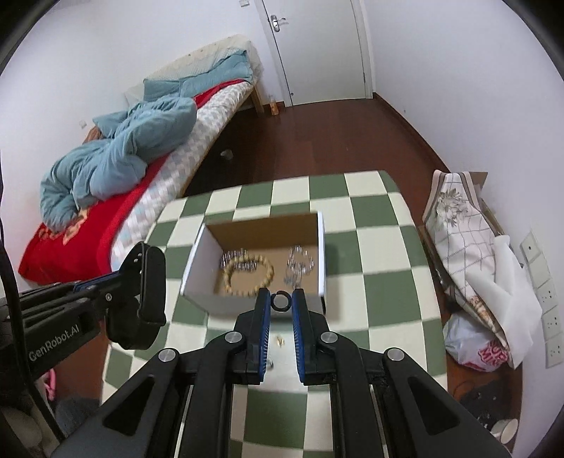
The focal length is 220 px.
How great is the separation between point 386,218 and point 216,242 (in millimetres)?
290

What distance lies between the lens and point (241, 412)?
0.685ft

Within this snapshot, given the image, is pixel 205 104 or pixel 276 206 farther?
pixel 205 104

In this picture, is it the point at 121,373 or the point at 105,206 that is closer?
the point at 121,373

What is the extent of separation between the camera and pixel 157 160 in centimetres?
65.5

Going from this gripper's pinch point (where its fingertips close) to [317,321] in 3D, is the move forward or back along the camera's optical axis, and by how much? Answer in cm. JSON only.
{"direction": "back", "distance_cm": 3.8}

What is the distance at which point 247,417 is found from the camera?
20.3 cm

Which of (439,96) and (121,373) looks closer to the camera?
(121,373)

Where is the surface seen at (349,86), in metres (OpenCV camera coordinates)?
(0.695, -1.551, 1.725)

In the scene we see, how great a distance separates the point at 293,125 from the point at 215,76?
880 millimetres

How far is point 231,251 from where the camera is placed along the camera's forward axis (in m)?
0.369

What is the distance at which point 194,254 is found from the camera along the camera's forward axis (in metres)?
0.291

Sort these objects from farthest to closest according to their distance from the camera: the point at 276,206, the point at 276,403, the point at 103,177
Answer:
1. the point at 103,177
2. the point at 276,206
3. the point at 276,403

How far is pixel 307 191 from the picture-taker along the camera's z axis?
0.423m

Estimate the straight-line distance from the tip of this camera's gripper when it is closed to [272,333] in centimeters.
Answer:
16.8

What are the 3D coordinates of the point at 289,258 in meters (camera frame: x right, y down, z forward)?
(0.013, 0.030, 0.335)

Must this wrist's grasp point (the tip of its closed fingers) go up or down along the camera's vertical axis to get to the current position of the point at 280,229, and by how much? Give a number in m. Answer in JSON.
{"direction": "up", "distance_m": 0.050}

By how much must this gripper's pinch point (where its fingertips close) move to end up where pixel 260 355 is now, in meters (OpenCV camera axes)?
(-0.008, 0.006, -0.057)

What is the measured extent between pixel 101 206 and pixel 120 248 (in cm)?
28.4

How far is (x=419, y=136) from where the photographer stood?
1.099 meters

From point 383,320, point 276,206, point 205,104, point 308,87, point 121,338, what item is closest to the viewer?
point 121,338

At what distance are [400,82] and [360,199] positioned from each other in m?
1.490

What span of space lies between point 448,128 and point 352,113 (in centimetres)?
103.1

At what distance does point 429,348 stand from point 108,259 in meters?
0.665

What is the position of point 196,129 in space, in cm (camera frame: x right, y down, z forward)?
(-37.7, -49.5, 83.4)

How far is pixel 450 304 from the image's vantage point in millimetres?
576

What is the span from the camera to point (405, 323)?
9.16 inches
